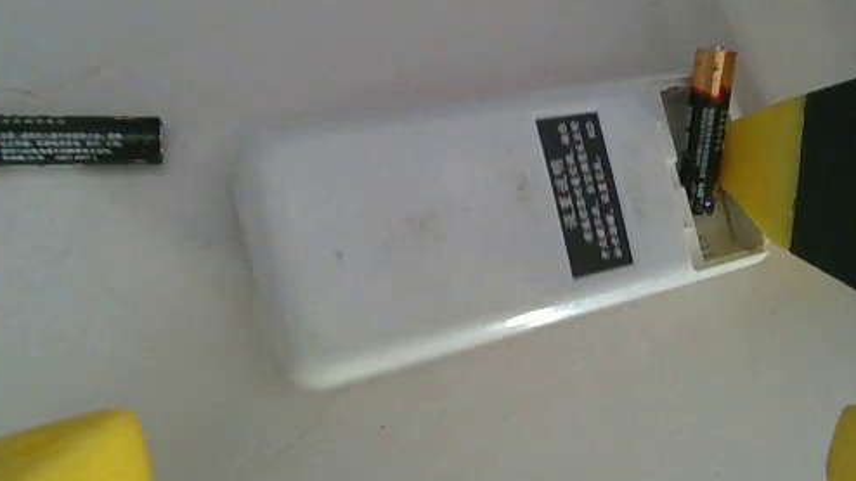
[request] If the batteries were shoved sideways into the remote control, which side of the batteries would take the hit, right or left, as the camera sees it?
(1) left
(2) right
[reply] 2
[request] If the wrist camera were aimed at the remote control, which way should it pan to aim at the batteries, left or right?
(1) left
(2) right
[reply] 1
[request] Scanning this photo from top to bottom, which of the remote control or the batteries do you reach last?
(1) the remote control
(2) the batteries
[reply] 1
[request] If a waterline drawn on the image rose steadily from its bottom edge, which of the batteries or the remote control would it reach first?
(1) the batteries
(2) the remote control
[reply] 2
